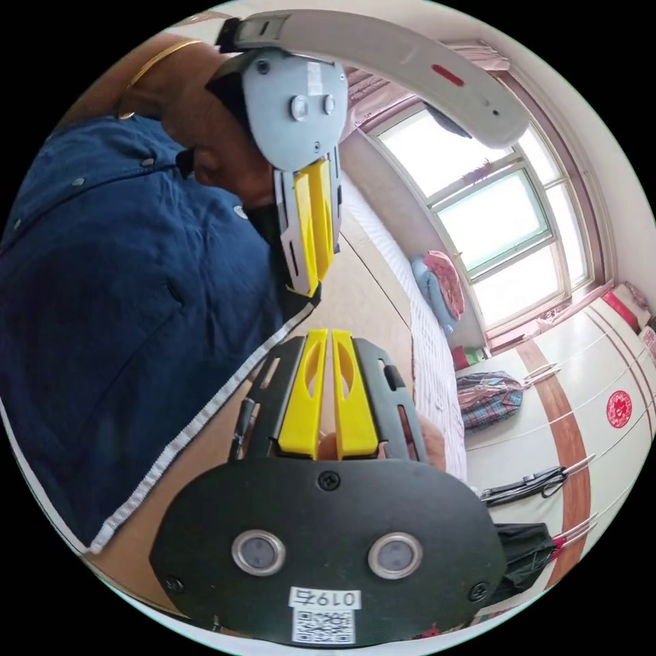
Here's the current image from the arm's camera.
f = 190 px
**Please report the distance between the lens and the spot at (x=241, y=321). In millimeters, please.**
It's 289 mm away.

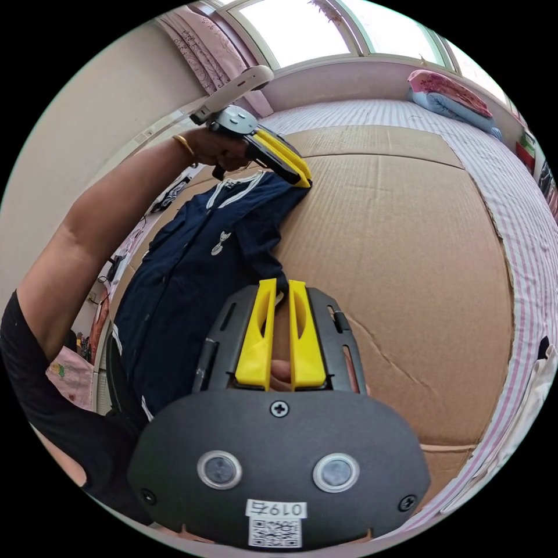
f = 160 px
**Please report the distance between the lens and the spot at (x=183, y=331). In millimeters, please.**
It's 347 mm away.

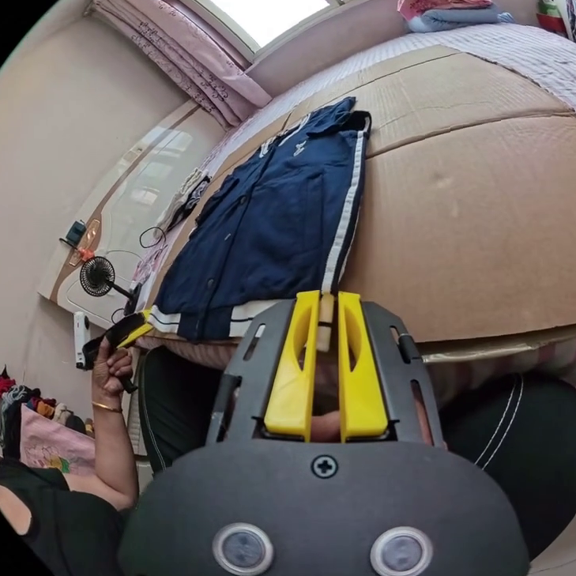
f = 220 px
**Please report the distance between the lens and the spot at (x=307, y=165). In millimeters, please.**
It's 527 mm away.

